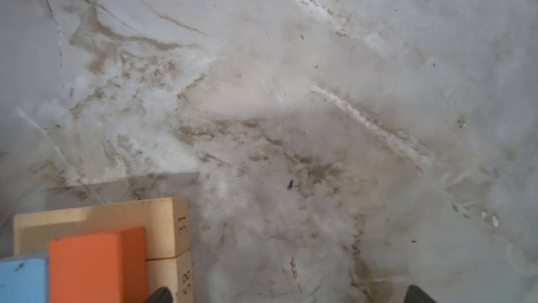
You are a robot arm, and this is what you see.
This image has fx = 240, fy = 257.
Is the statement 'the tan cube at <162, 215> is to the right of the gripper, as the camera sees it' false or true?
false
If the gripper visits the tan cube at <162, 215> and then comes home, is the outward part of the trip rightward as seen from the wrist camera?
no
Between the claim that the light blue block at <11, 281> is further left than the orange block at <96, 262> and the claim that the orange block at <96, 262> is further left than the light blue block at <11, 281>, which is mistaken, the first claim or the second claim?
the second claim
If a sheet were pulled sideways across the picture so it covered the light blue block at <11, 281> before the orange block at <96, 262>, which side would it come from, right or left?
left
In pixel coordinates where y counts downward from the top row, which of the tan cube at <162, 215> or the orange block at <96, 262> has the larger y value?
the orange block
